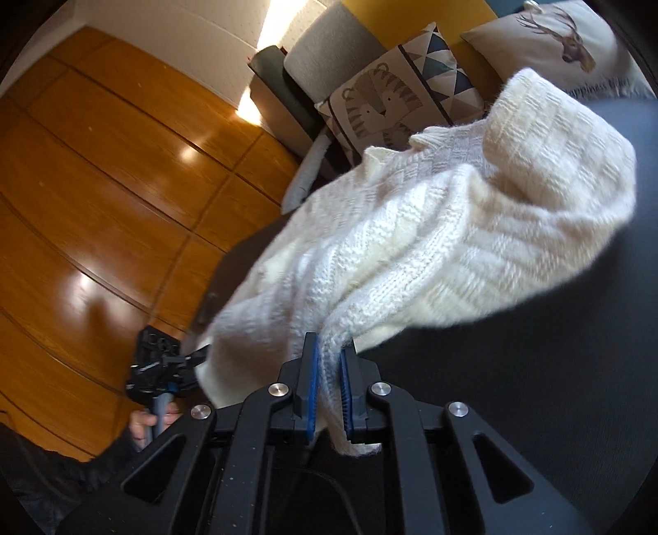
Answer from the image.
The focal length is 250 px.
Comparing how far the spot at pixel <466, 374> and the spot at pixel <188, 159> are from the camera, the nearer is the spot at pixel <466, 374>.
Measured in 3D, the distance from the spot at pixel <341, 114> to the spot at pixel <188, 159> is 0.773 meters.
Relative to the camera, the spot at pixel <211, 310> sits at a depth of 0.773 meters.
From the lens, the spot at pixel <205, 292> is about 0.987 meters away.
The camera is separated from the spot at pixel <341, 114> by 0.692 meters.
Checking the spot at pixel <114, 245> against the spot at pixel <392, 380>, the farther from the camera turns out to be the spot at pixel <114, 245>.
